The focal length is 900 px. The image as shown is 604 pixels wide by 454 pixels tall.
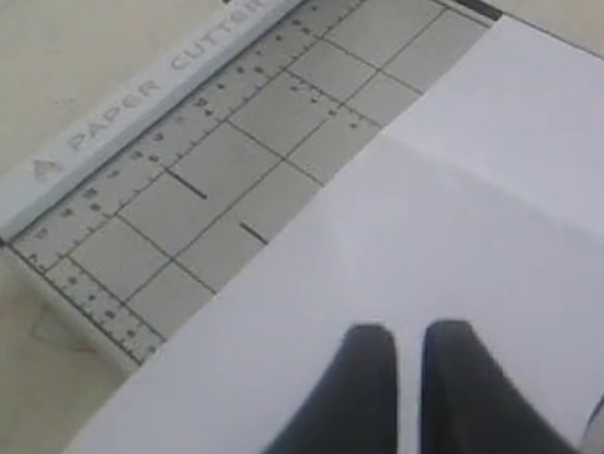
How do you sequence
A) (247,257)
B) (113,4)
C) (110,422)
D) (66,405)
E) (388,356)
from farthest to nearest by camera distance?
(113,4)
(66,405)
(247,257)
(110,422)
(388,356)

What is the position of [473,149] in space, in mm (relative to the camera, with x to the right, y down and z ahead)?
(57, -26, 295)

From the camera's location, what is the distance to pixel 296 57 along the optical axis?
33.8 cm

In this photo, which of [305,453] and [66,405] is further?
[66,405]

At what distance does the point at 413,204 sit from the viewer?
288 millimetres

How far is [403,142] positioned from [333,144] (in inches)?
0.96

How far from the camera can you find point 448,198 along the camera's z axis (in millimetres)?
287

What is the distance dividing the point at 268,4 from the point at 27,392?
163mm

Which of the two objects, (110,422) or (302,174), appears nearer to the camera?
(110,422)

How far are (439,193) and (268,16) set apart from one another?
0.105m

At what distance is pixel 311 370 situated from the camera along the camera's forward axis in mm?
263

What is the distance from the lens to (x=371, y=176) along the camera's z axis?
0.978ft

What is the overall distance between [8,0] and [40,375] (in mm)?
208

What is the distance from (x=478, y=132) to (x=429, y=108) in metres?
0.021

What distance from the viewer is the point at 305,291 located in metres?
0.279

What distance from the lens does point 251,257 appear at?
0.291 m

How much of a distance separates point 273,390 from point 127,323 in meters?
0.054

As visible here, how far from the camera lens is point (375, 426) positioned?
9.5cm

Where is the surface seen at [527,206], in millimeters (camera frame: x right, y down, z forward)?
(71, -6, 278)

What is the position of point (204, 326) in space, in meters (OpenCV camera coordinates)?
(-0.029, 0.030, 0.280)

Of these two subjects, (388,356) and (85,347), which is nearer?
(388,356)

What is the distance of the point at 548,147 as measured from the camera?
0.950 feet

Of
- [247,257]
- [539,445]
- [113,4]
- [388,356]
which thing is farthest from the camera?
[113,4]
